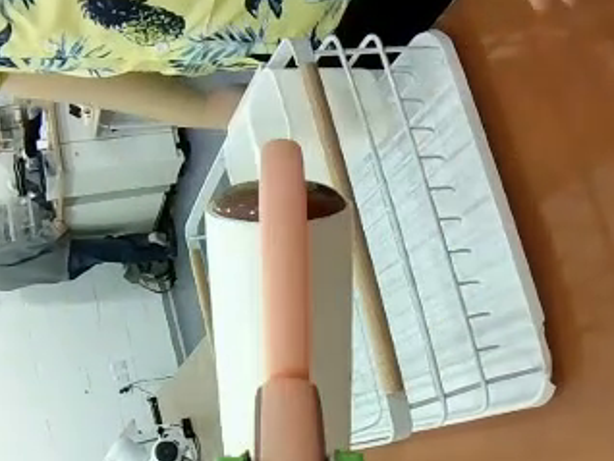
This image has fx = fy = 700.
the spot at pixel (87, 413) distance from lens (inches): 208.7
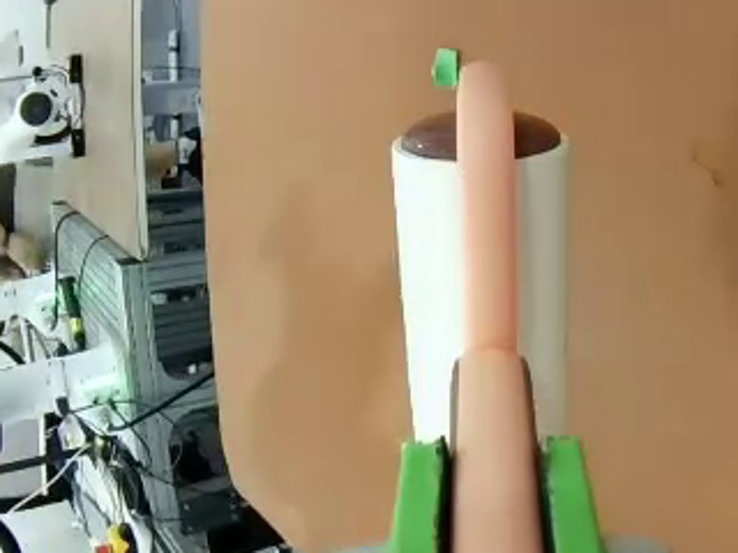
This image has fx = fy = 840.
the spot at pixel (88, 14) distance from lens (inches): 75.4
